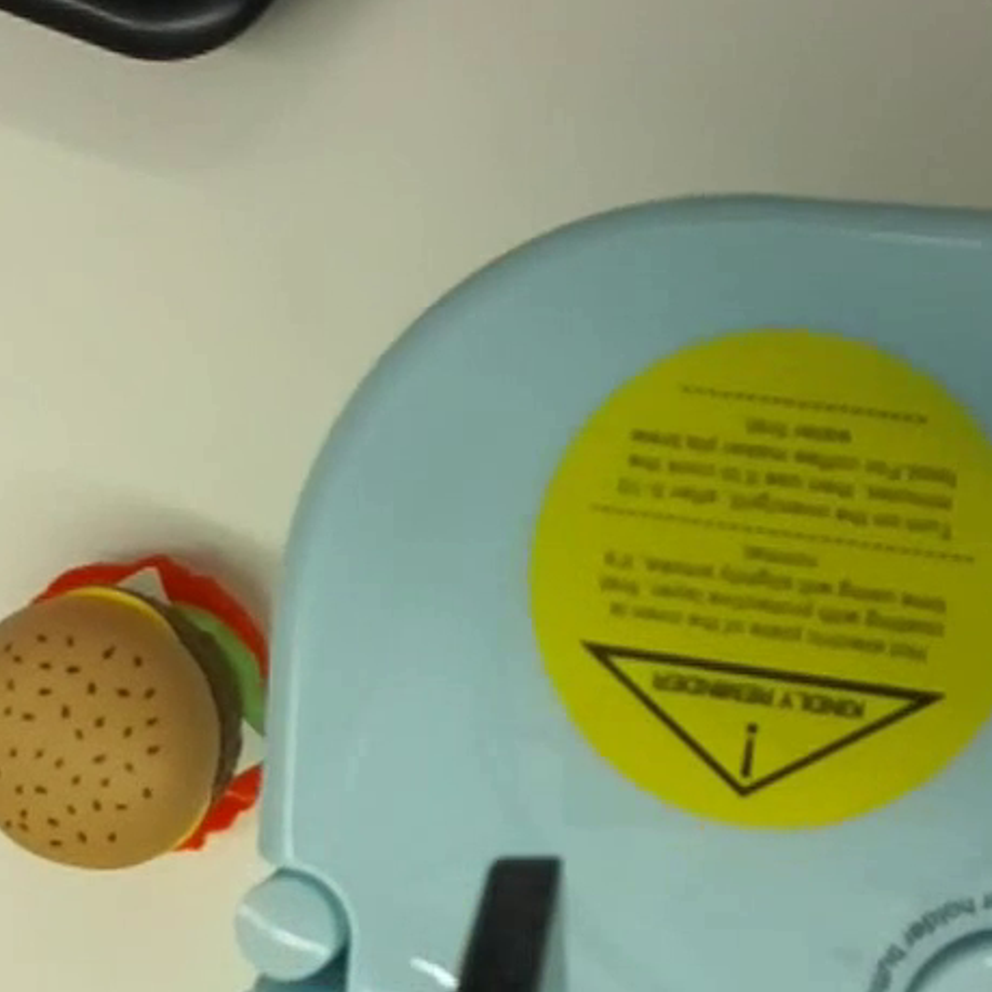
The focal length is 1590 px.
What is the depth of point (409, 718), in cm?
21.7
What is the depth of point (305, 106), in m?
0.41
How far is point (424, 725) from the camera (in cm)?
21.7
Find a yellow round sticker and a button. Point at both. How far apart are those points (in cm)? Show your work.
Yellow round sticker: pixel (781, 528), depth ≈ 20.6 cm
Button: pixel (973, 988), depth ≈ 21.3 cm
Gap in the image plane ≈ 6.7 cm
Depth gap = 21.3 − 20.6 = 0.7 cm
Distance = √(gap in the image plane² + depth gap²) = √(6.7² + 0.7²) = 6.7 cm
